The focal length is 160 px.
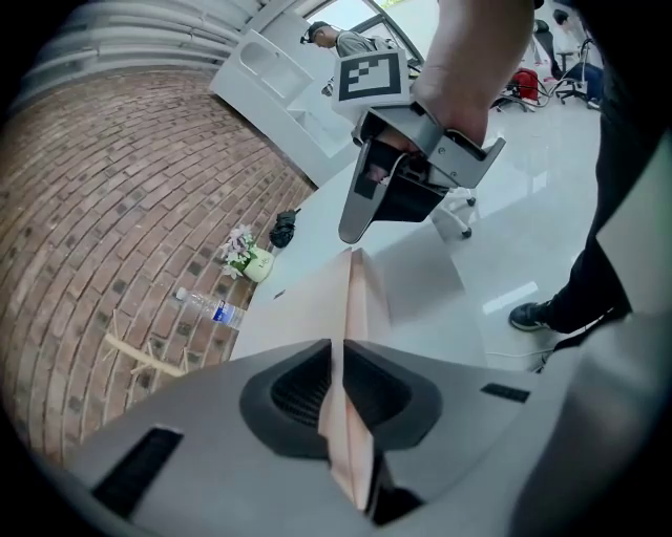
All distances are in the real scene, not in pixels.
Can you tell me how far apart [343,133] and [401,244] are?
2055mm

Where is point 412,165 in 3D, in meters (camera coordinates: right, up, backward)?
(0.076, 0.100, -0.135)

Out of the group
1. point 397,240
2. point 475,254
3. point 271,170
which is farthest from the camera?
point 271,170

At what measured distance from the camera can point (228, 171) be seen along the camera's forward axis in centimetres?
68.7

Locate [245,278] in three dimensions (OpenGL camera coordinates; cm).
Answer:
(-36.3, -5.4, -58.5)

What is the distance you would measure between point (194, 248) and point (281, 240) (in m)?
0.33

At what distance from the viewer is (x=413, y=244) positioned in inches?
8.90

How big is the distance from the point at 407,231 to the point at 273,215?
80.0cm

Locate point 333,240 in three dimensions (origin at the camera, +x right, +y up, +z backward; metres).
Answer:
(-0.006, 0.062, -0.396)

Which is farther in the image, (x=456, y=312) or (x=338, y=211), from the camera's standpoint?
(x=338, y=211)

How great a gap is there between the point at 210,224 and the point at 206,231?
0.04 metres

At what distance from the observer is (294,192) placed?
111.5cm

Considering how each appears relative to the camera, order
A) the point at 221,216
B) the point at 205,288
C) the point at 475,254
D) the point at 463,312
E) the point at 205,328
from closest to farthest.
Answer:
the point at 463,312
the point at 205,328
the point at 205,288
the point at 221,216
the point at 475,254

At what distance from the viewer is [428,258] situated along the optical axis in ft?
0.65

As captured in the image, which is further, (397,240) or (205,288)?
(205,288)

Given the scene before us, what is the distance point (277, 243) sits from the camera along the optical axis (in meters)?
0.58

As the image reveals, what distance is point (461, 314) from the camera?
14.0 cm

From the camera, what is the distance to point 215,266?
504mm

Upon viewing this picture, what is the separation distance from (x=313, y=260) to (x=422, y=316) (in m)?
0.30

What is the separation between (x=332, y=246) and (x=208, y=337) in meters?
0.48

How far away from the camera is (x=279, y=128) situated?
37.07 inches

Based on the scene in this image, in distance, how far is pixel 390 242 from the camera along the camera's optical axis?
0.26 meters

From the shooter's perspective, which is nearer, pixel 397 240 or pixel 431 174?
pixel 431 174
